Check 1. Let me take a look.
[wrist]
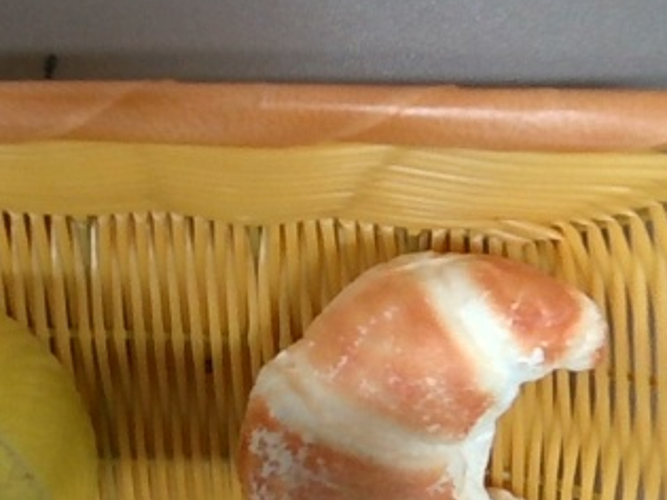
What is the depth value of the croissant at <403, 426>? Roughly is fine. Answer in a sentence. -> I'd say 18cm.
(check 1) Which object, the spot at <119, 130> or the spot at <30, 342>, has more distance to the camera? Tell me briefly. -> Probably the spot at <30, 342>.
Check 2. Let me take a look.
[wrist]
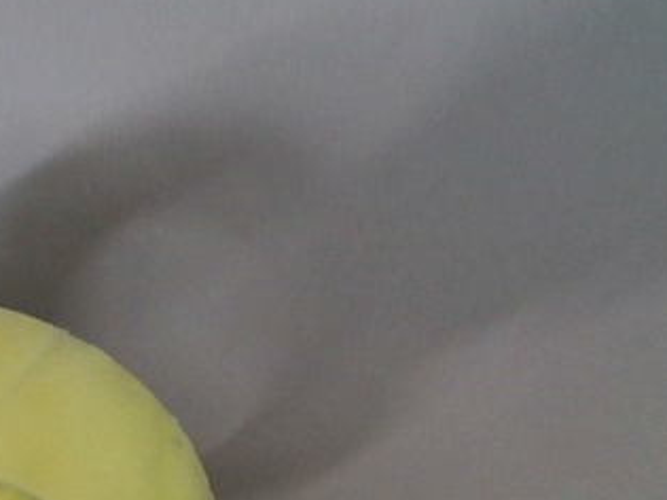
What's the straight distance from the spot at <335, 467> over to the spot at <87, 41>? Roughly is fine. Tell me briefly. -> 14cm or so.
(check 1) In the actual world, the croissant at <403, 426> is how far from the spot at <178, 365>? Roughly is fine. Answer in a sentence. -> My estimate is 7cm.
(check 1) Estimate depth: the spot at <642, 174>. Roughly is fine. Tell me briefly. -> Estimated at 17cm.
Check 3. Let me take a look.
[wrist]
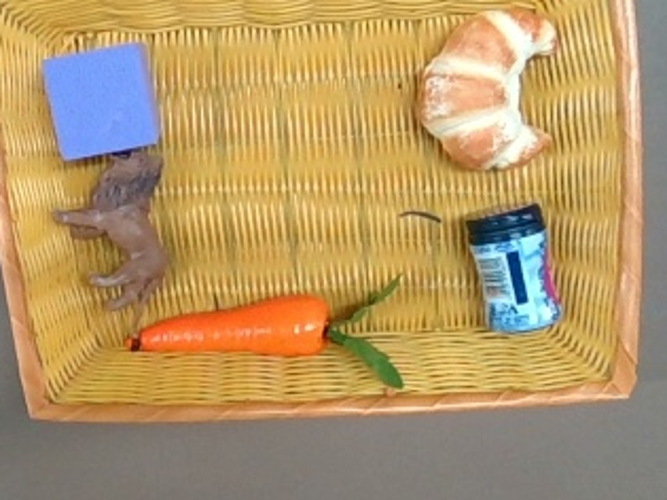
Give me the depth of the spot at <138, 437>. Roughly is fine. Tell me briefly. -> 58cm from the camera.
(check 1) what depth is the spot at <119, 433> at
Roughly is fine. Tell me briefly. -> 22cm.
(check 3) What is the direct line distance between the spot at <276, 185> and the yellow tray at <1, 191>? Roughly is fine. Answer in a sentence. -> I'd say 18cm.
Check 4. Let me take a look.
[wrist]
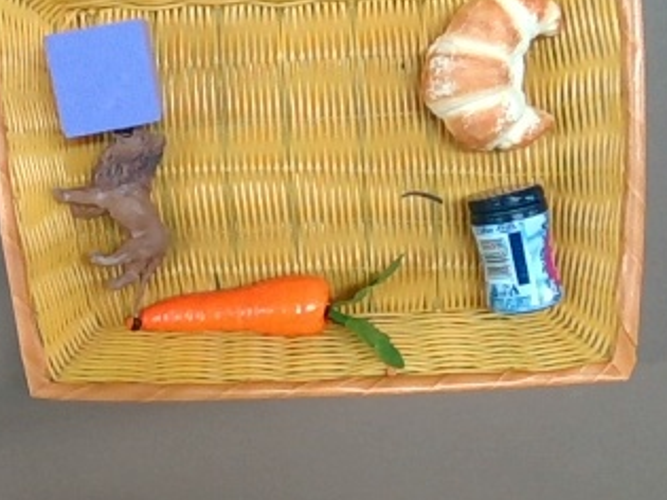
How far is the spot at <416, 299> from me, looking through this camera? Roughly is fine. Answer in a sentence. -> The depth is 59cm.
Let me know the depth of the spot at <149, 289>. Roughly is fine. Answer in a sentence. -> It's 57cm away.
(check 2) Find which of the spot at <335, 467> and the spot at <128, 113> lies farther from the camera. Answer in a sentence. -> The spot at <335, 467> is the farther one.
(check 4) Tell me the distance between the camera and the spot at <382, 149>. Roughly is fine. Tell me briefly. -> Around 57cm.
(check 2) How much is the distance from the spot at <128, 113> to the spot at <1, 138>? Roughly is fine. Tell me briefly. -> Estimated: 3cm.
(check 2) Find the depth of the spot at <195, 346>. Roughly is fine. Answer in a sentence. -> The camera is 23cm from the spot at <195, 346>.
